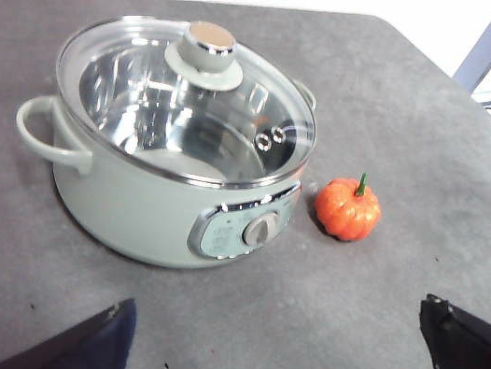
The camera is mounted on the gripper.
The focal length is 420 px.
Suppose a robot labels objects in order along a horizontal pass, and the lid located at (129, 86) gets a later label than the orange pumpkin located at (346, 205). Did it start at the right or left?
right

If this photo were flipped top-to-bottom, would the lid located at (129, 86) appear to the right or left of the orange pumpkin located at (346, 205)?
left

